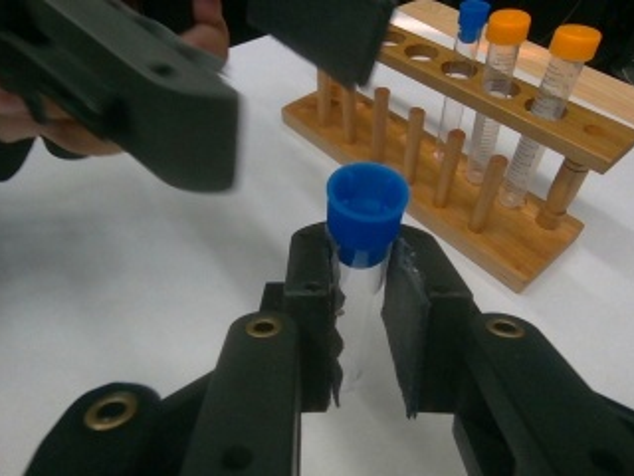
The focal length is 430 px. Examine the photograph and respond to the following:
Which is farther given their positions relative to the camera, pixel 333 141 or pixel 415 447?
pixel 333 141

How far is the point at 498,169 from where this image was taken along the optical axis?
0.24 m

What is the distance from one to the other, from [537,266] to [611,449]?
0.772 feet

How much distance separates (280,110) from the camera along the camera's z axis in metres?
0.40

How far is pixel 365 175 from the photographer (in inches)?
3.19

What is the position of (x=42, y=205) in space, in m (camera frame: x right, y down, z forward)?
(-0.212, -0.025, 0.329)

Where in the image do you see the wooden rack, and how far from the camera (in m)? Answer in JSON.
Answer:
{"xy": [512, 108], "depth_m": 0.242}

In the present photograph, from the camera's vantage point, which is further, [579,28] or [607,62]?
[607,62]

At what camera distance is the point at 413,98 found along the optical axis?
40.2cm

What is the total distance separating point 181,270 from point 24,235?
128 mm

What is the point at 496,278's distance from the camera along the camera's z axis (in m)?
0.27

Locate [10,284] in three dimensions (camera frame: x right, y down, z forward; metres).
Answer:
(-0.203, 0.031, 0.282)

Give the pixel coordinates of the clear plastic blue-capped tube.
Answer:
[363,258]

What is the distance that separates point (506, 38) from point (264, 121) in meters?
0.22

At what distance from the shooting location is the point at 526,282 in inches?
9.99

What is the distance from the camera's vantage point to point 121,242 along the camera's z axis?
0.30 m

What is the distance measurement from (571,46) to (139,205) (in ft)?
0.96

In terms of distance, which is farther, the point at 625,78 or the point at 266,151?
the point at 625,78

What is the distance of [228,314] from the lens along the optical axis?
26.0 cm
